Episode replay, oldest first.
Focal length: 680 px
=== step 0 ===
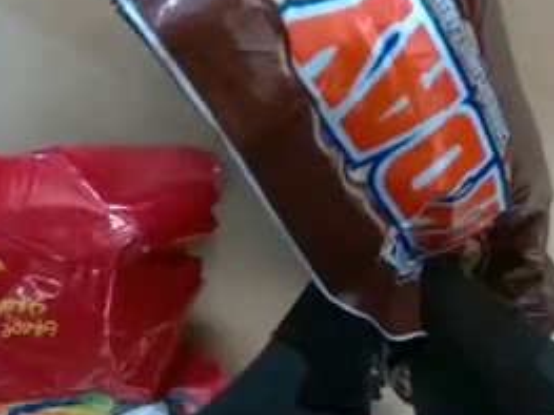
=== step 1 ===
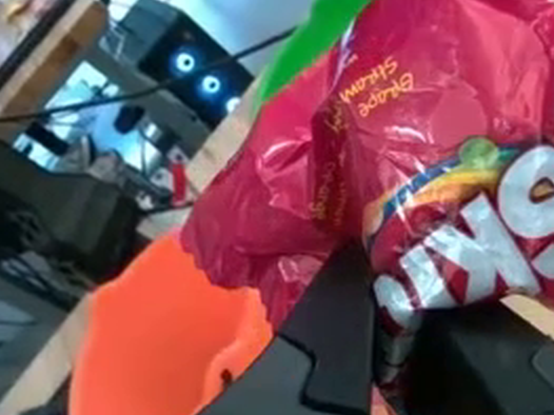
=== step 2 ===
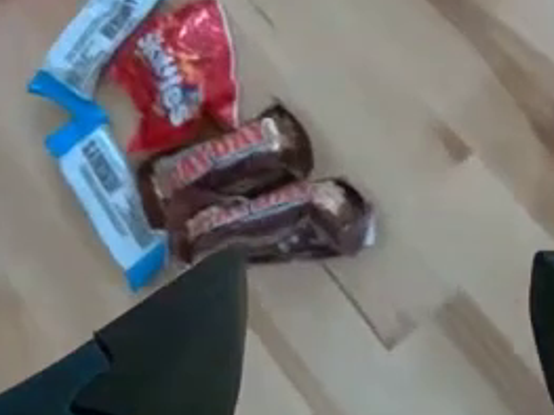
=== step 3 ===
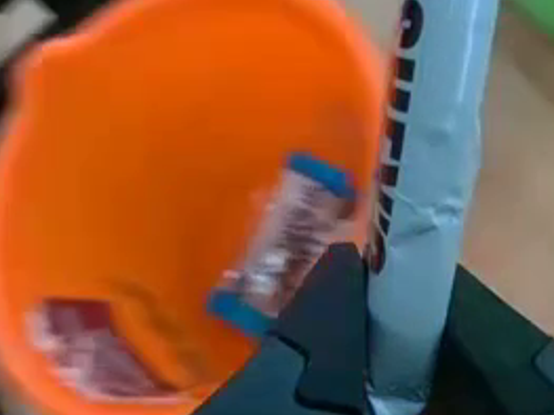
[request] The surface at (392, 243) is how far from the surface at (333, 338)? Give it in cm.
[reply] 1.3 centimeters.
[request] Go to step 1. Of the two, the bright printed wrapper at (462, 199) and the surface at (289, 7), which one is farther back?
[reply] The surface at (289, 7).
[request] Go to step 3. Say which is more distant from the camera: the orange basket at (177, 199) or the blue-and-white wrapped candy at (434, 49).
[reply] The orange basket.
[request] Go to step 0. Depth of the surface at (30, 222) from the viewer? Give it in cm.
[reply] 9.7 centimeters.
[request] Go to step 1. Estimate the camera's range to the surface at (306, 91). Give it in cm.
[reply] 10.2 centimeters.
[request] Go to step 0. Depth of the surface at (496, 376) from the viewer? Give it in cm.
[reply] 6.6 centimeters.
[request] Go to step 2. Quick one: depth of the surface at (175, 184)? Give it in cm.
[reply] 33.2 centimeters.
